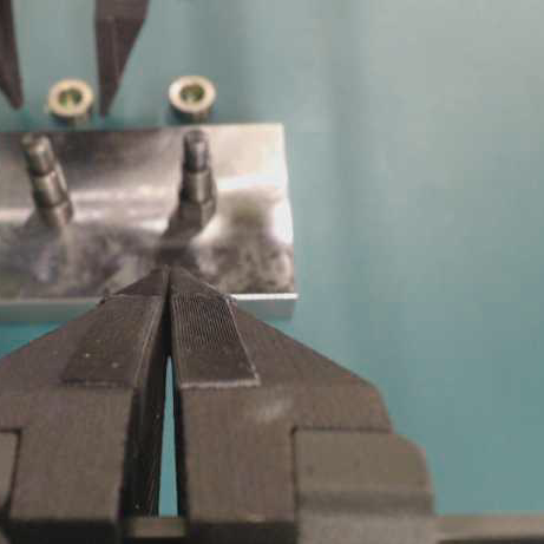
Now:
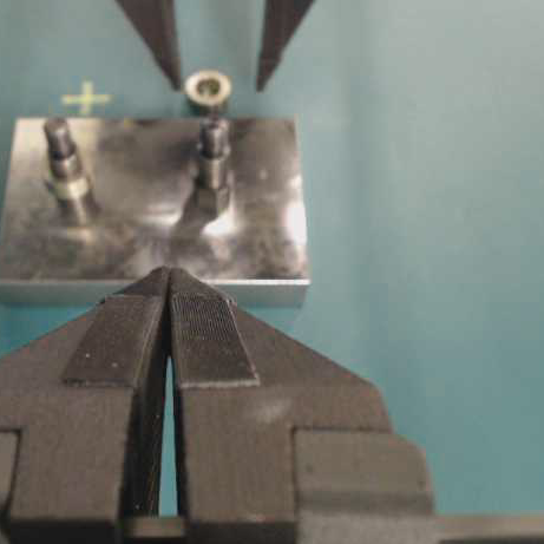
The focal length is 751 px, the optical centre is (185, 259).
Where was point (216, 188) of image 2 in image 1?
[201, 201]
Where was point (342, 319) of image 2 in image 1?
[332, 330]
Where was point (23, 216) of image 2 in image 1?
[4, 234]
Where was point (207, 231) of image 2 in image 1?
[192, 245]
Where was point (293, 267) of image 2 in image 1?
[280, 280]
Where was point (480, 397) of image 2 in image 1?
[474, 407]
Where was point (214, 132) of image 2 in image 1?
[197, 147]
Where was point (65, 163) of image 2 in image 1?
[46, 179]
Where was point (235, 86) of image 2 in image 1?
[220, 91]
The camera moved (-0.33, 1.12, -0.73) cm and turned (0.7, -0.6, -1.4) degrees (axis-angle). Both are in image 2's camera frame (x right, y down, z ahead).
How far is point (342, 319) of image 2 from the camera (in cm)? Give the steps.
In image 1: (332, 330)
Lens distortion: small
Without the rotation = (332, 330) rotated by (-0.7, 0.6, 1.4) degrees = (338, 343)
Parallax in y = 343 - 319 = 24 px
Pixels from centre = 343 - 259 = 84 px
Depth = (focal length × move down - pixels from centre × move ahead) / parallax = (751 × 1.12 - 84 × (-0.73)) / 24 = (841.12 - (-61.32)) / 24 = 902.44 / 24 = 37.6 cm
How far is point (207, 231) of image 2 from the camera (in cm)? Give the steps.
In image 1: (192, 245)
Lens distortion: small
Without the rotation = (192, 245) rotated by (-0.7, 0.6, 1.4) degrees = (200, 254)
Parallax in y = 254 - 231 = 23 px
Pixels from centre = 254 - 259 = -5 px
Depth = (focal length × move down - pixels from centre × move ahead) / parallax = (751 × 1.12 - (-5) × (-0.73)) / 23 = (841.12 - 3.65) / 23 = 837.47 / 23 = 36.4 cm
